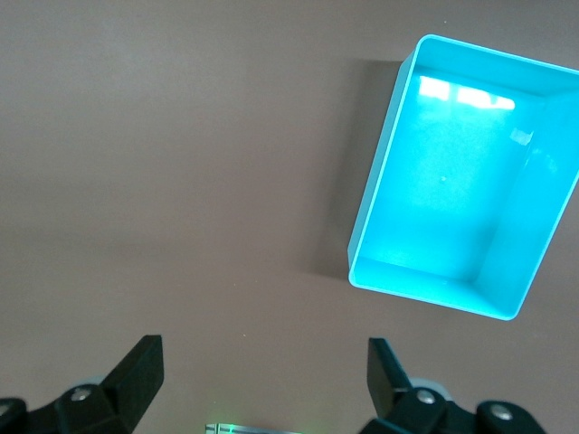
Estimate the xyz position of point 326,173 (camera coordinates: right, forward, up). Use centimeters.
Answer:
(5.3, 53.6, 6.9)

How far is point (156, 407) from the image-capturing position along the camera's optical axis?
0.656 meters

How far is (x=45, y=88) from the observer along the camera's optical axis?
1.695 feet

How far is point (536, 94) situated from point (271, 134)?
381mm

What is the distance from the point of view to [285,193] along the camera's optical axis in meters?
0.546

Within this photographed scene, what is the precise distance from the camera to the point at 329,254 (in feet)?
1.867

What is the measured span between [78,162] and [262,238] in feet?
1.024

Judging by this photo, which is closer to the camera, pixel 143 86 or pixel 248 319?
pixel 143 86

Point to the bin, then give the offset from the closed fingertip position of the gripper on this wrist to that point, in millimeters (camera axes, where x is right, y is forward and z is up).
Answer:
[425,291], offset (201, 333, -44)

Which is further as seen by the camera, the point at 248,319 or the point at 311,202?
the point at 248,319

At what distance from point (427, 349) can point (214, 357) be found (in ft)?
1.231

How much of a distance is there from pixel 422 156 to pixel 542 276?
287 mm

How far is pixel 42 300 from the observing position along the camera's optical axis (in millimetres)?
606

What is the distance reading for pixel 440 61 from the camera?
45.5 cm

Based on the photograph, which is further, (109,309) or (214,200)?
(109,309)

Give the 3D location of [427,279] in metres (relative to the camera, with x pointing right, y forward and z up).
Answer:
(0.210, 0.540, -0.095)

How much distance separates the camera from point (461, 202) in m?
0.540

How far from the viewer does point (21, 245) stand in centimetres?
58.0
